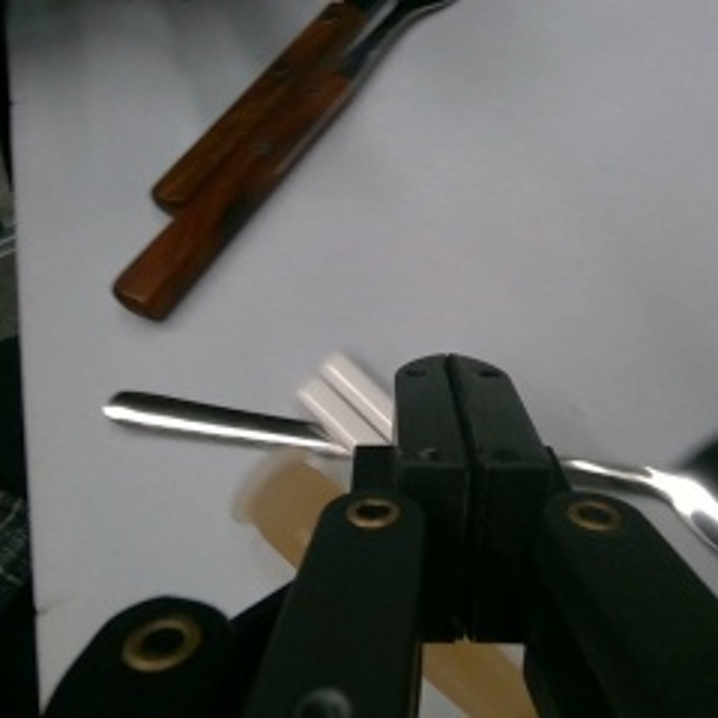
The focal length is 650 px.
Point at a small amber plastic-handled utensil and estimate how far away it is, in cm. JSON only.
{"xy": [163, 273], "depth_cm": 17.7}
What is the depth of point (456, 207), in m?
0.181
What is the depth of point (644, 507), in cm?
13.1
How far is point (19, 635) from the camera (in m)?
0.227
